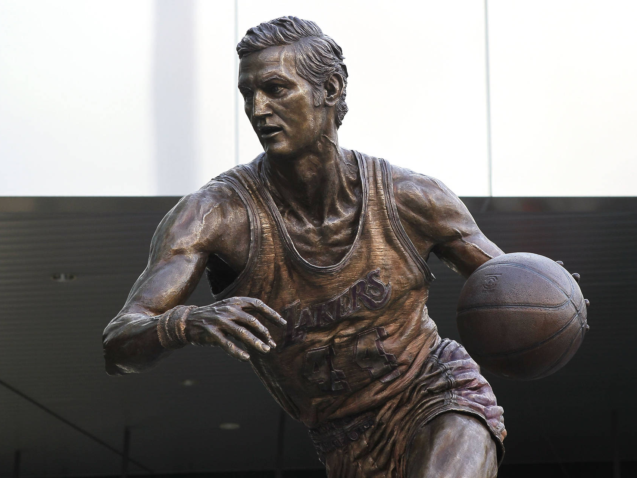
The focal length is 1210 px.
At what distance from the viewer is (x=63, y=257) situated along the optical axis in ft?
41.5

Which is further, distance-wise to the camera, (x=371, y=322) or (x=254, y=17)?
(x=254, y=17)

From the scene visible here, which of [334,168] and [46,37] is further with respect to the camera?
[46,37]

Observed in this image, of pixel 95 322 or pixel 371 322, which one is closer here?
pixel 371 322

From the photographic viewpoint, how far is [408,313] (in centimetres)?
491

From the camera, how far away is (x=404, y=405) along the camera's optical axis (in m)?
4.84

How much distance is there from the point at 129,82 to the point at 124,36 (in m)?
0.37

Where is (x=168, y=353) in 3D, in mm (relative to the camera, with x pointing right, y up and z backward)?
(-526, -403, -4242)

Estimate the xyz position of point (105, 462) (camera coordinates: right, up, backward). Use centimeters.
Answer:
(-412, -430, -2326)

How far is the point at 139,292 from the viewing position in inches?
172

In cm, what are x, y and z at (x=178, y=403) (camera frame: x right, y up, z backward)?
(-223, -262, -1916)

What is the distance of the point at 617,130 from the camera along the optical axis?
995cm

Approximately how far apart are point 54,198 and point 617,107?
4731mm

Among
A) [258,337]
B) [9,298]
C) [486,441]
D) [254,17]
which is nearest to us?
[258,337]

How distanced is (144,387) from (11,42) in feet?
30.1

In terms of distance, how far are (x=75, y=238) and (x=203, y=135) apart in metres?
2.88

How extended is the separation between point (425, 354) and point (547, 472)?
18.1 m

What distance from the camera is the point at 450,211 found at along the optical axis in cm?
488

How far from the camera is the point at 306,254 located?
4.78 meters

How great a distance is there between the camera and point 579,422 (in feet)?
65.6

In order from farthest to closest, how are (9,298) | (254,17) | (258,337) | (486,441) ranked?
(9,298) → (254,17) → (486,441) → (258,337)

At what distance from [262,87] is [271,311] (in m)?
1.05

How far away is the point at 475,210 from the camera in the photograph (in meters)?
10.6
